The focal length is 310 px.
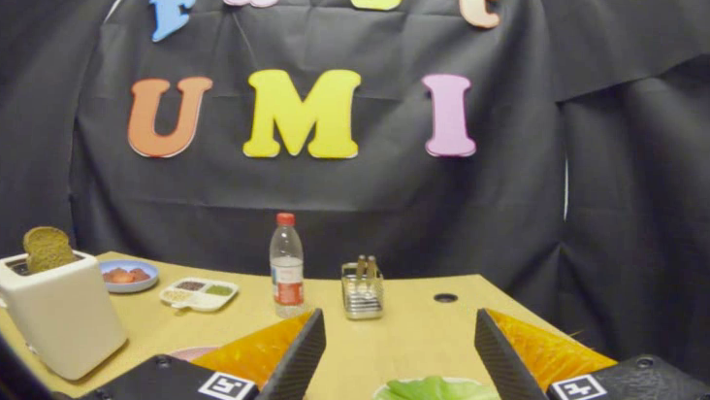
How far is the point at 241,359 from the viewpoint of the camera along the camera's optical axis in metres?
0.096

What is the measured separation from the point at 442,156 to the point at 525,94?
15.70 inches

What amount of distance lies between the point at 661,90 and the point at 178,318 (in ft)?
4.139

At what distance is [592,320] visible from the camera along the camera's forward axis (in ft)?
2.361

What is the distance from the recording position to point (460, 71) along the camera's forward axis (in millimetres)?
918

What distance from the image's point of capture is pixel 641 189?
1.869ft

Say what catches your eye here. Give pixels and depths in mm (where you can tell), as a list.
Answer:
- white divided dish (199, 293): 606 mm
- small metal rack (362, 289): 565 mm
- blue plate (128, 275)
- pink plate (191, 352): 339 mm
- white toaster (60, 312)
- plastic water bottle (285, 267)

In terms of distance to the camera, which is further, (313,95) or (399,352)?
(313,95)

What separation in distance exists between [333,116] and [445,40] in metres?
0.498

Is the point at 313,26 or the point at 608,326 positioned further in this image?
the point at 313,26

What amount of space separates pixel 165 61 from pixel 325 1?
634 mm

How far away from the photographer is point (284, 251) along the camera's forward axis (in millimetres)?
559

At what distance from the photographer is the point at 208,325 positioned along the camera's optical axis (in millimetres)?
490

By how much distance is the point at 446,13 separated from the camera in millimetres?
902

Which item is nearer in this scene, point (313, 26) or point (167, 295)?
point (167, 295)

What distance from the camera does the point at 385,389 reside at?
320 mm

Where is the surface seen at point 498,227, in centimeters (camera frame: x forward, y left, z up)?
(94.3, -46.1, -11.2)

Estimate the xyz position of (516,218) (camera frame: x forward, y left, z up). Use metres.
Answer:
(0.933, -0.527, -0.081)
